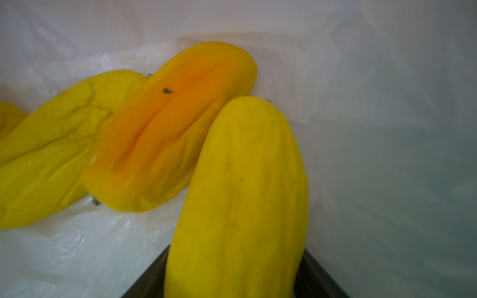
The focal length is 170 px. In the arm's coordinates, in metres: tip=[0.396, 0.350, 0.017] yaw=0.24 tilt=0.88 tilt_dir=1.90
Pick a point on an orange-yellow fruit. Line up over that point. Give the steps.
Orange-yellow fruit: pixel (167, 129)
Where the gripper would land: (235, 251)
Offset right in the image ≈ -0.036 m
Offset up in the image ≈ 0.058 m
Image right, in the arm's axes = (cos(yaw), sin(yaw)) = (cos(0.24), sin(0.24)) = (0.971, 0.238)
Image up, in the arm's axes = (-sin(yaw), cos(yaw)) = (-0.238, 0.971)
Move = offset right * image right + offset up * image up = -0.036 * (0.971, 0.238) + 0.058 * (-0.238, 0.971) = (-0.049, 0.048) m
Target = tip + move = (0.396, 0.350) + (-0.049, 0.048) = (0.347, 0.398) m
Distance to move = sqrt((-0.049)^2 + 0.048^2) = 0.069 m
Lined up before the move (within 0.02 m)? 0.069 >= 0.02, so no
